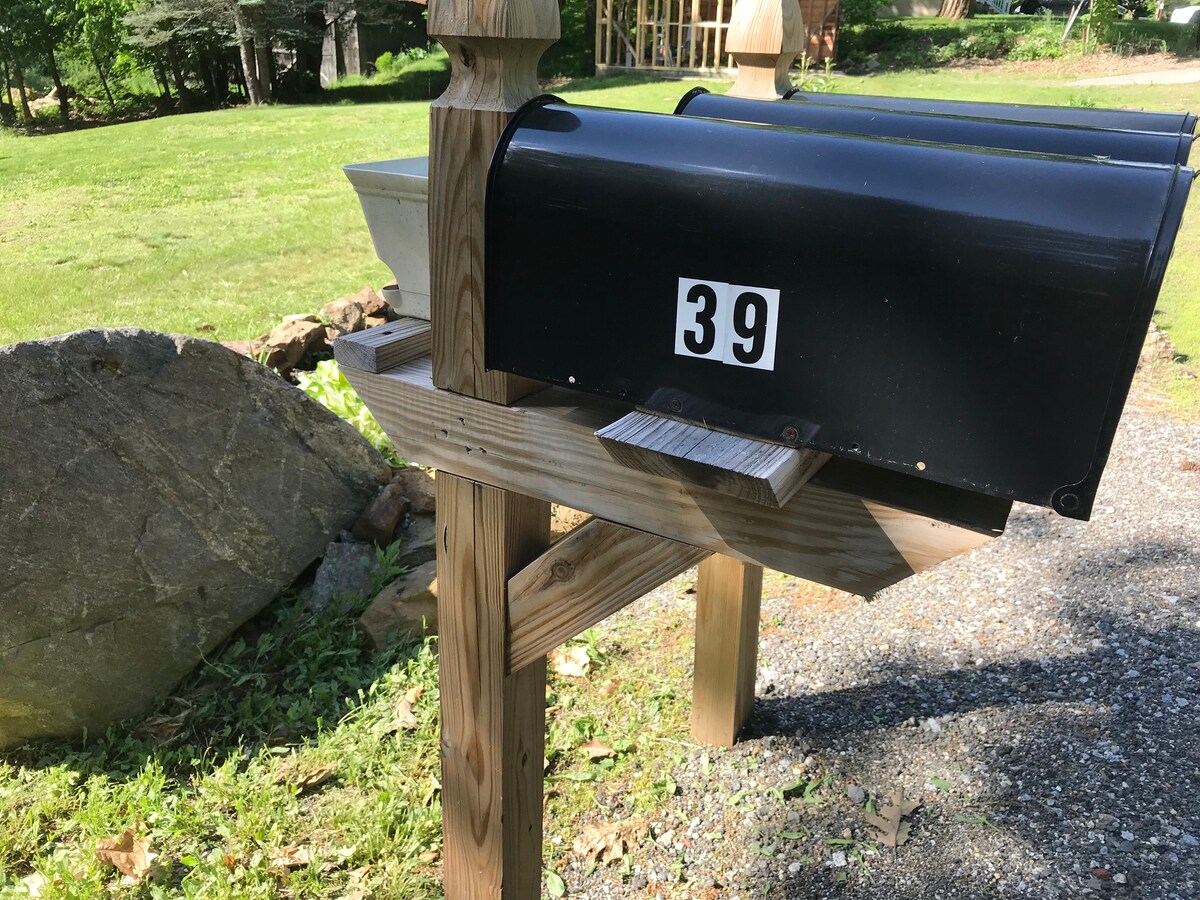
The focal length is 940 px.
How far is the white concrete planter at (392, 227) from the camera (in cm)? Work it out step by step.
Endpoints: (396, 158), (398, 315)
Actual span: about 24.7 cm
Apparent span = sqrt((398 - 396)^2 + (315 - 158)^2) = 157 px
Distance = focal length * actual span / apparent span = 940 * 24.7 / 157 = 147.9 cm
